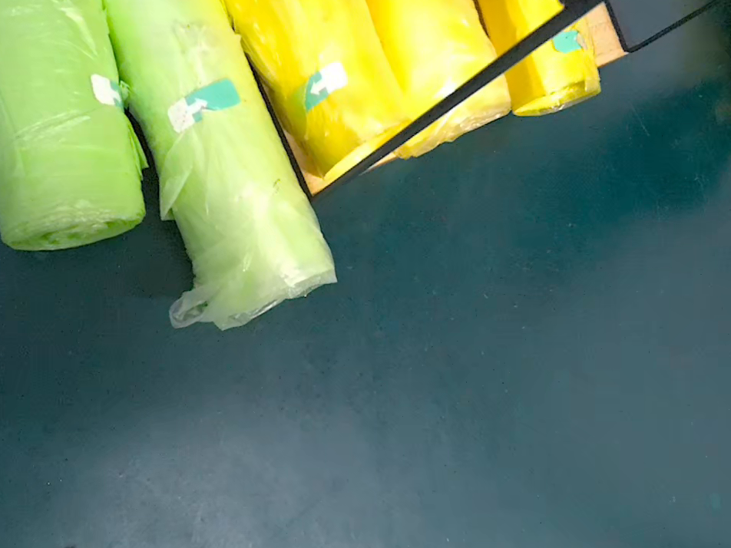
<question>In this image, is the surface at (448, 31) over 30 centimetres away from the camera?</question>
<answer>No.</answer>
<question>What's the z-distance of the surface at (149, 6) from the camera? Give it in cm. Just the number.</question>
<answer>19.7</answer>
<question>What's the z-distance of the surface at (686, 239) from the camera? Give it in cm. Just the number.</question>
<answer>40.7</answer>
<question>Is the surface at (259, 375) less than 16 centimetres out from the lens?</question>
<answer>No.</answer>
